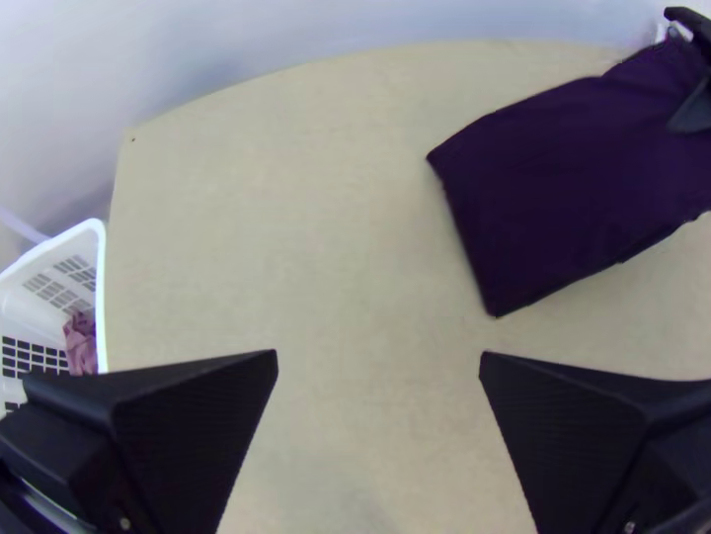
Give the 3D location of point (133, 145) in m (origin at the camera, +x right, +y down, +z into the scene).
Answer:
(-0.329, -0.178, 0.402)

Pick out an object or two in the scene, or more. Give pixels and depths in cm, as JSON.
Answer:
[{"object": "white basket", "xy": [98, 297], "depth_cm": 32.9}, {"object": "t-shirt", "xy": [590, 189], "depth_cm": 29.1}]

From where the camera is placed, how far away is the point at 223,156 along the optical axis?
36.9cm

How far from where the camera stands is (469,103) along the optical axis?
36.8cm

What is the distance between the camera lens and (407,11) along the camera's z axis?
422 millimetres

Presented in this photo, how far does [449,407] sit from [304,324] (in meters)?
0.14

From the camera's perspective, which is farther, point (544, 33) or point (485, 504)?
point (544, 33)

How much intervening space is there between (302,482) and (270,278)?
0.19 metres

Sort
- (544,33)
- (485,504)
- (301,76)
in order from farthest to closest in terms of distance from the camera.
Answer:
(544,33) > (301,76) > (485,504)

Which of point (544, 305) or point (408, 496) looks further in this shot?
point (544, 305)

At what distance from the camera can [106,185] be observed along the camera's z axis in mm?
551

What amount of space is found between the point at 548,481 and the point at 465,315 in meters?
0.23

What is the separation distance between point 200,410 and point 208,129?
0.42m

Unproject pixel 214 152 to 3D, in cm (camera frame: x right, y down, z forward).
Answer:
(-17.2, -13.8, 37.3)

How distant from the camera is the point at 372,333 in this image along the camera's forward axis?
0.944ft

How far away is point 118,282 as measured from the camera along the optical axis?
330 mm

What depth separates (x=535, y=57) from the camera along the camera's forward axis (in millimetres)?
398

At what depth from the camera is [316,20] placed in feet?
1.35
